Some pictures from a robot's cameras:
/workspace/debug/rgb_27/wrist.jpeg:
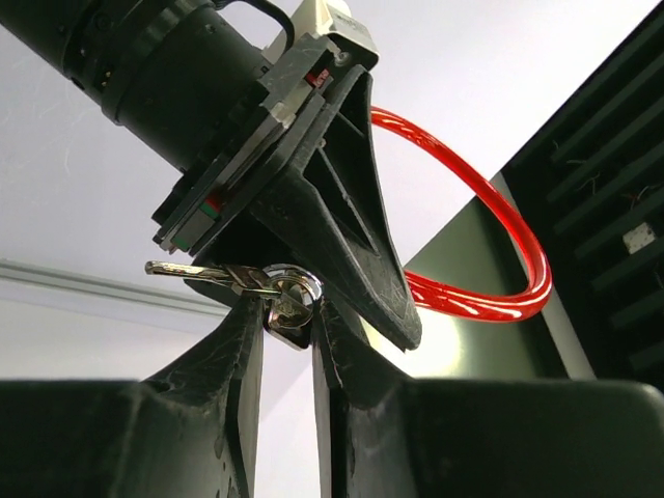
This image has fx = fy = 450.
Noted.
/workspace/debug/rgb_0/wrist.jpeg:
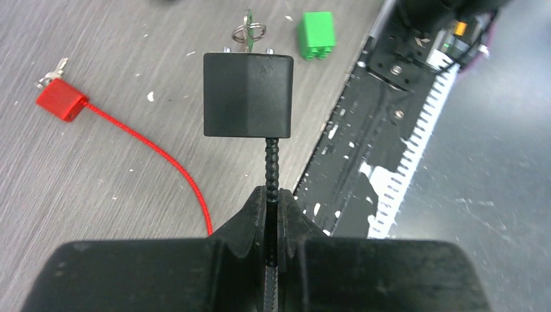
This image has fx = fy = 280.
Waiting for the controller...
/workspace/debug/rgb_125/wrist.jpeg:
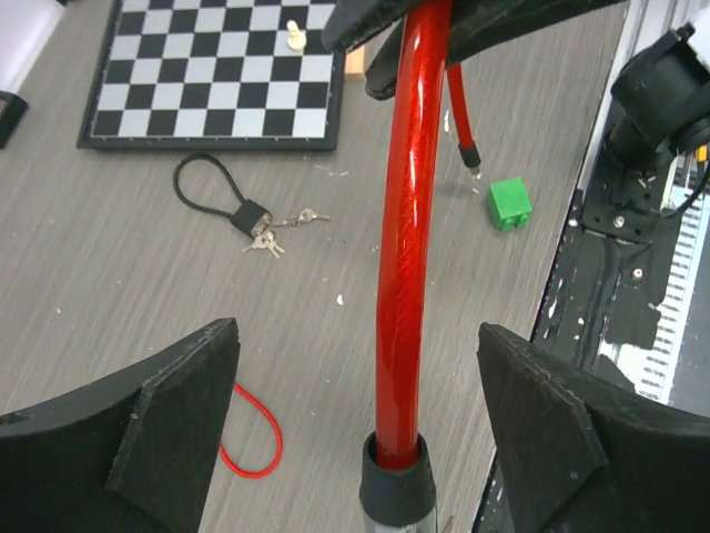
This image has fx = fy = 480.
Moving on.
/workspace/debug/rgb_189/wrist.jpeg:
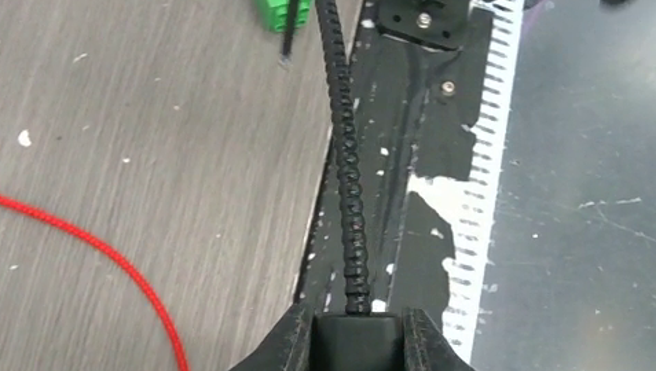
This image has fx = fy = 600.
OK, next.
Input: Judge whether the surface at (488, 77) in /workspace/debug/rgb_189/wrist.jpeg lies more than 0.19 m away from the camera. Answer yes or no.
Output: Yes.
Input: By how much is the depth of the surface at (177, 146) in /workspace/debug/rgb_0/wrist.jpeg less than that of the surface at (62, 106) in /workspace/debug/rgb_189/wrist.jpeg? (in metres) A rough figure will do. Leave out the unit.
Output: 0.09
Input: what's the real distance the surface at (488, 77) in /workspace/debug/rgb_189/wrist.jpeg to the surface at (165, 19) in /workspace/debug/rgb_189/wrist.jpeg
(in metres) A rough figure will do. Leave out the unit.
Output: 0.24
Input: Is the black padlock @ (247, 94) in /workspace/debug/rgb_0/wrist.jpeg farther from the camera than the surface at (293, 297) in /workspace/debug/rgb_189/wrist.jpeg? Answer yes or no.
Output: No.
